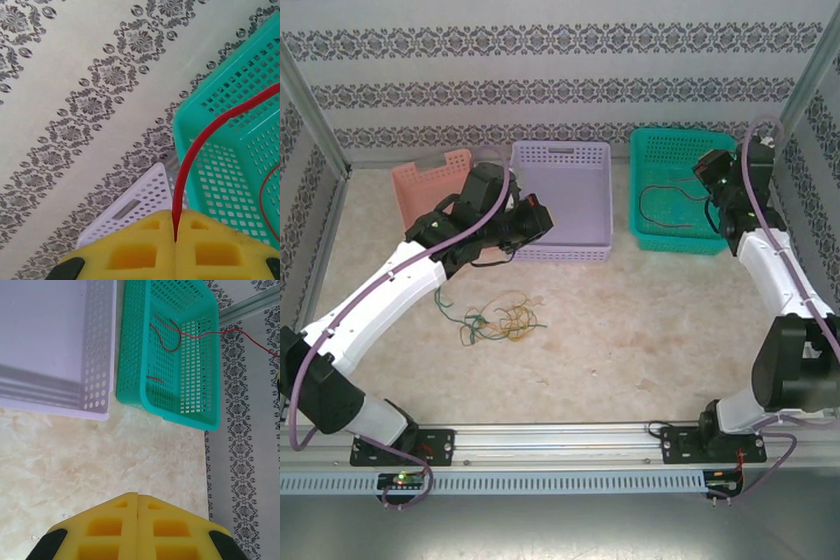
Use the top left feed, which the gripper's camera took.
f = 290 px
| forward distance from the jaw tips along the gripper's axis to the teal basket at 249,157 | 28.1 centimetres |
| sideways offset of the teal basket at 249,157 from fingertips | 10.8 centimetres right |
